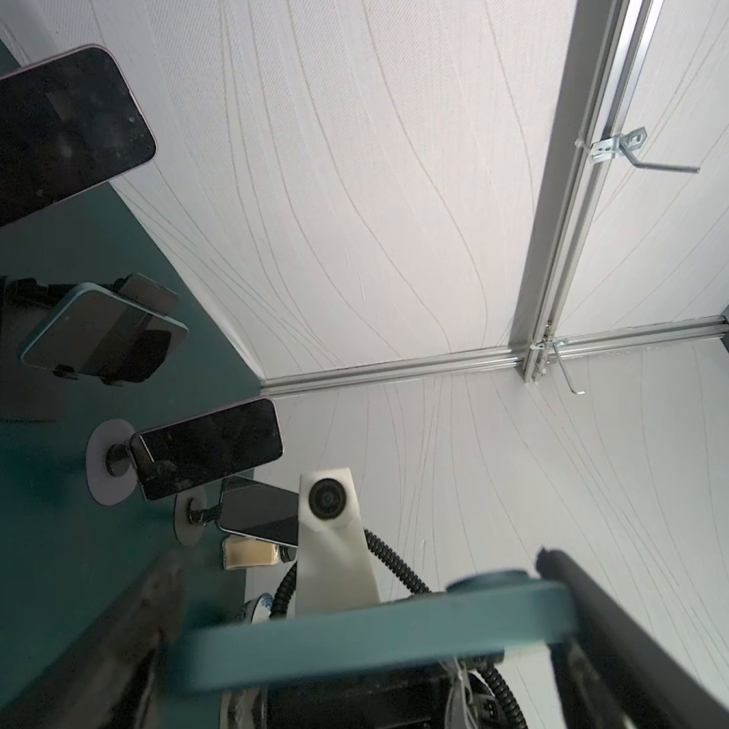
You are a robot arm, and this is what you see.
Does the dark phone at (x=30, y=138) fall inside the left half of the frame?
Yes.

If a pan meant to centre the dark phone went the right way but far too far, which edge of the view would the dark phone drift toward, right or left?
Right.

